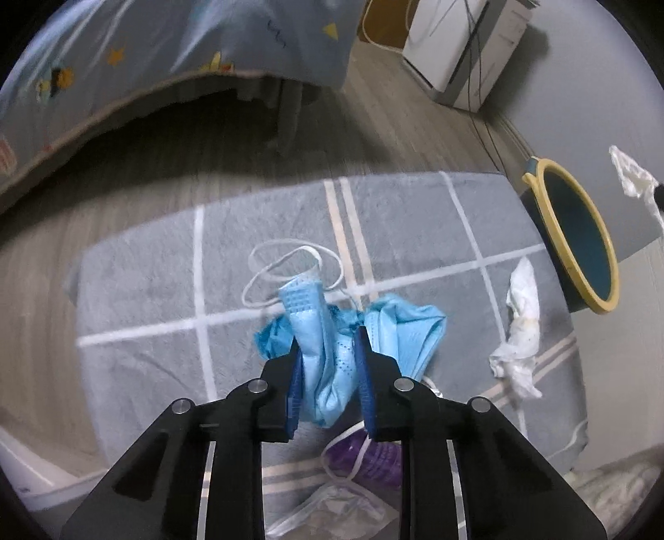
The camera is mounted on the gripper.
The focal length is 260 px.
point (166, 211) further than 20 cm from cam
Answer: Yes
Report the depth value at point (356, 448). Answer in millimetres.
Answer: 130 mm
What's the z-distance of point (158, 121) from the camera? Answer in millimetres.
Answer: 531 mm
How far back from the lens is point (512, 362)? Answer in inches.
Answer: 7.0 in
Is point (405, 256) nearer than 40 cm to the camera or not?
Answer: Yes
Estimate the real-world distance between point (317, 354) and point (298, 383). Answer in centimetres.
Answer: 1.6 cm
